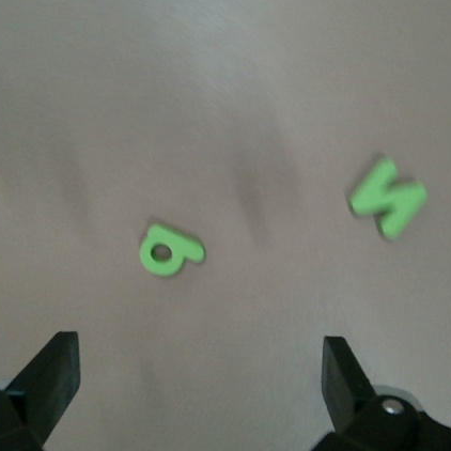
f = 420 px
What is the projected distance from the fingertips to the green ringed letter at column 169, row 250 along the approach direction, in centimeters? 6.8 centimetres
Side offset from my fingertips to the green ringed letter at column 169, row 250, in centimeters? left by 2.2 centimetres
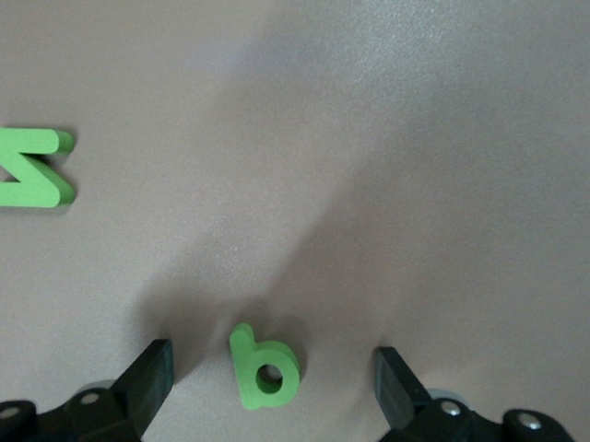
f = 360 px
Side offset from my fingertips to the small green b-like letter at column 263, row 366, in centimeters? left by 0.4 centimetres
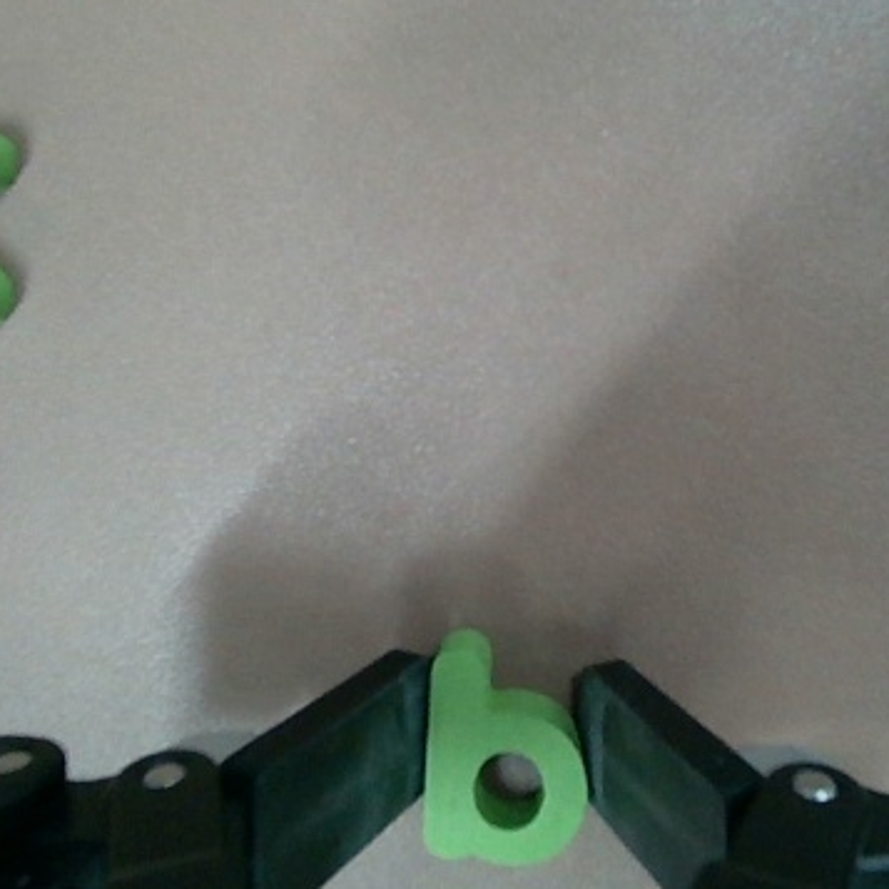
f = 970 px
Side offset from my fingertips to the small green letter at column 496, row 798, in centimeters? left by 0.1 centimetres
